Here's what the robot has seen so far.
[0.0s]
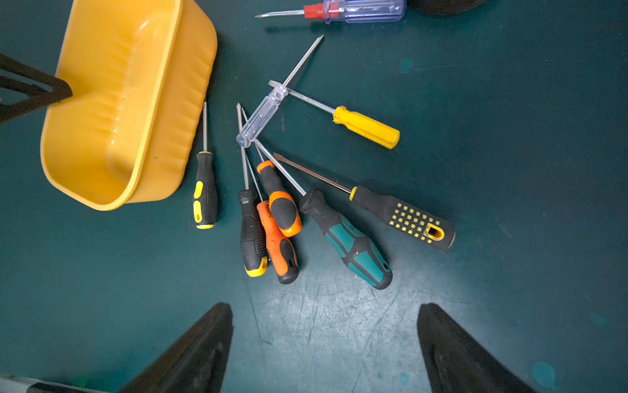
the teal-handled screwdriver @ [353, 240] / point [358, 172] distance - 6.9 centimeters.
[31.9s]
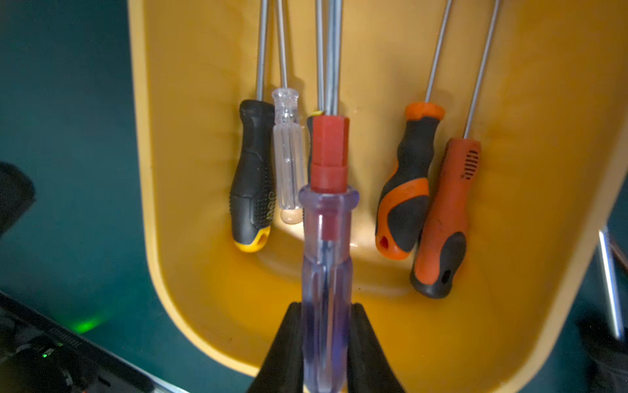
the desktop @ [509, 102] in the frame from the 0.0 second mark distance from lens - 20.3 centimeters.
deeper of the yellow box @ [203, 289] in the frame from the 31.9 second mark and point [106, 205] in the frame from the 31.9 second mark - Point [106, 205] in the frame from the 31.9 second mark.
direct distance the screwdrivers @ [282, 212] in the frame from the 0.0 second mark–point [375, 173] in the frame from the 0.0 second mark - 10.4 centimeters.
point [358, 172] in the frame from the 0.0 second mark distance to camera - 23.3 centimeters.
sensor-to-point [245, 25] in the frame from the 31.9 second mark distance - 12.3 centimeters.
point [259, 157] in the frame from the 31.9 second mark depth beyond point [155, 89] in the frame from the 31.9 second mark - 4.3 centimeters.
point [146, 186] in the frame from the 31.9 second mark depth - 9.0 centimeters.
